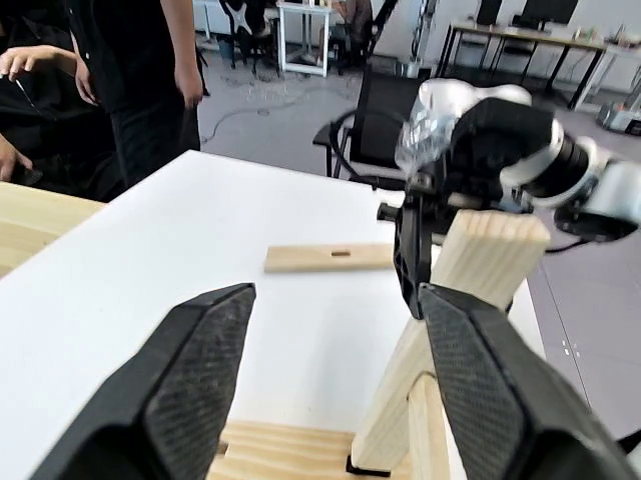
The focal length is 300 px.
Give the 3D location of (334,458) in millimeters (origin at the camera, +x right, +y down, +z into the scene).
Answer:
(2, 167, 261)

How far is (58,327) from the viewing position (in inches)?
13.35

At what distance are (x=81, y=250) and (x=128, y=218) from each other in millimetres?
82

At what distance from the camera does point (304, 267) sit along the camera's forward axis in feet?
1.40

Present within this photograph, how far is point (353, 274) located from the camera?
435 mm

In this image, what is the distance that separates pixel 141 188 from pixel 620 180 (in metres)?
0.65

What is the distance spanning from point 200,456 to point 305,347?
0.29m

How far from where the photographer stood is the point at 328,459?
0.26m

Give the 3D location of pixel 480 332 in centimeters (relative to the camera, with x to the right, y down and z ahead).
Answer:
(3.1, 1.4, 6.3)

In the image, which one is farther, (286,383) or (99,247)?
(99,247)

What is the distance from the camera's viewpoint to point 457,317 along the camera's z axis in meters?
0.07

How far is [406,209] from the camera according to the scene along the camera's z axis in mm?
222

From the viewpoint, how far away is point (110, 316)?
0.35 m

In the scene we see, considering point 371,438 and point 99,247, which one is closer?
point 371,438

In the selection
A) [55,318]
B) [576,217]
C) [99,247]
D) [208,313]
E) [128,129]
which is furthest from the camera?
[128,129]

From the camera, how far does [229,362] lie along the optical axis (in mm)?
79

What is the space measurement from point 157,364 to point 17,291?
0.47 metres

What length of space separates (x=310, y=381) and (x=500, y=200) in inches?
9.71

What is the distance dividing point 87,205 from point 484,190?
60.1cm

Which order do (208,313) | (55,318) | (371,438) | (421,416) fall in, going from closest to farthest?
(208,313) < (421,416) < (371,438) < (55,318)

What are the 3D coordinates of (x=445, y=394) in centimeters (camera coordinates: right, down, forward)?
(3.0, 3.5, 8.1)

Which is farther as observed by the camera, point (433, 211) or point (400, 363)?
point (433, 211)

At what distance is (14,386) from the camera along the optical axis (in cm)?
29.1
